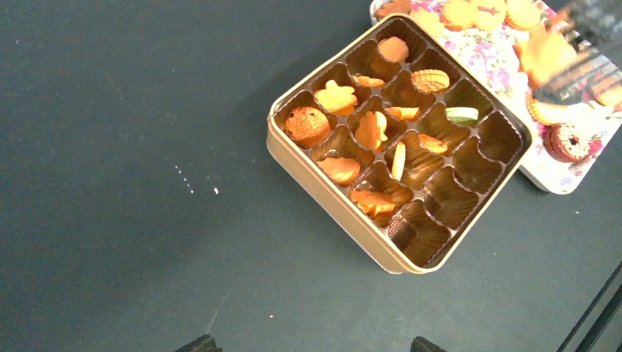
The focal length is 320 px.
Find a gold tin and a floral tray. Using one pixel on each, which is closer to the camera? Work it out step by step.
Gold tin: at (446, 190), depth ≈ 29.0 cm
Floral tray: at (480, 49), depth ≈ 37.7 cm
Compare the depths: 29.0 < 37.7
Closer to the camera: gold tin
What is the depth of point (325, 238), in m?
0.285
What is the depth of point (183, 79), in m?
0.308
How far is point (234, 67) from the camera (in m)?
0.320
